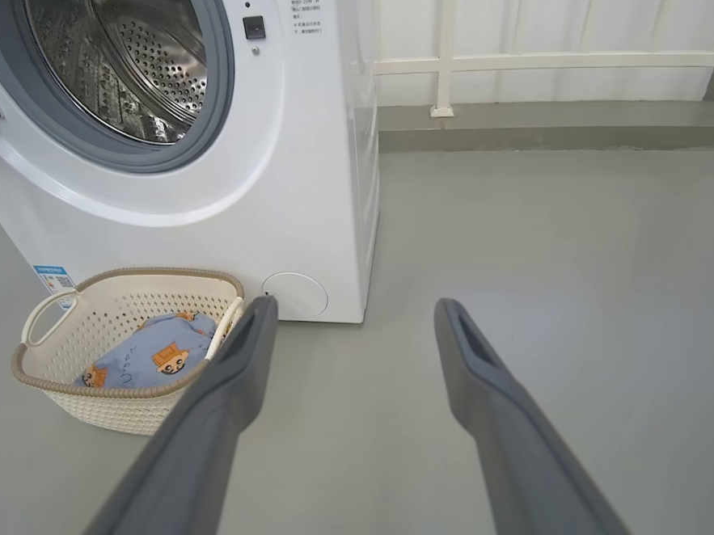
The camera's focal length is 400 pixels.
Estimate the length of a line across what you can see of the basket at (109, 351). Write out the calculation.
Physical size ~ 22.5 cm
Opposite edges: (68, 412), (167, 269)
Apparent size = sqrt((167 - 68)**2 + (412 - 269)**2) = 174 px
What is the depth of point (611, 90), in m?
1.22
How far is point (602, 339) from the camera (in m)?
0.59
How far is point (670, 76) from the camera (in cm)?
117.0
